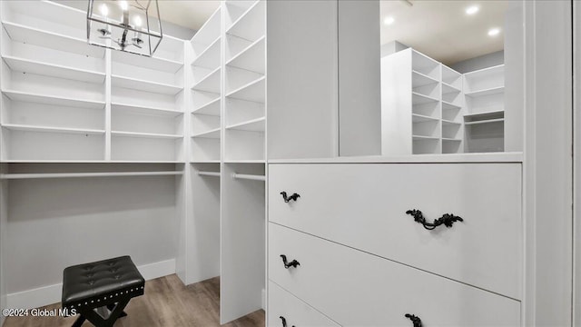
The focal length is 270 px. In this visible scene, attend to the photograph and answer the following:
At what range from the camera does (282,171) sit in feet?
4.59

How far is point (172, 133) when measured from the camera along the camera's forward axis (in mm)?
2842

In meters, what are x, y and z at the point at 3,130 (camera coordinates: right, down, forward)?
(-2.01, -0.23, 1.87)

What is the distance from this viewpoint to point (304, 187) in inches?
49.3

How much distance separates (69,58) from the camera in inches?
90.4

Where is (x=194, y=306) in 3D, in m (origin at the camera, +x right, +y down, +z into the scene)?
(-0.79, 1.18, 2.20)

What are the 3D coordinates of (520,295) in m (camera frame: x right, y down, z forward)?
(0.53, 0.30, 0.62)

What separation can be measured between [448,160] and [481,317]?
1.35 feet

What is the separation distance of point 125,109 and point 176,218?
1.21 meters

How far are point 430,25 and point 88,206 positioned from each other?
2945mm

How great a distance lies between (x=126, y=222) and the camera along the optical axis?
263 cm

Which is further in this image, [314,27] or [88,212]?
[88,212]

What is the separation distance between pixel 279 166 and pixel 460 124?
33.0 inches

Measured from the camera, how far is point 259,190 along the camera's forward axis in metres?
2.19

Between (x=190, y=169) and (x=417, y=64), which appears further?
(x=190, y=169)

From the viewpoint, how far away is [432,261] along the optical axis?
2.56ft

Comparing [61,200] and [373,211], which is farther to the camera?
[61,200]

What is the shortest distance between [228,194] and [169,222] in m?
1.28

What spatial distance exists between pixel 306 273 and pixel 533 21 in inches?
45.0

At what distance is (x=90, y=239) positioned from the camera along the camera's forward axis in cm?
245

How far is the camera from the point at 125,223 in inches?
103

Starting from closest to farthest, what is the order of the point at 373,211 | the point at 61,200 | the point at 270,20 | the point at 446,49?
1. the point at 373,211
2. the point at 446,49
3. the point at 270,20
4. the point at 61,200

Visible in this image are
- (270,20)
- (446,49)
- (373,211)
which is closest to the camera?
(373,211)
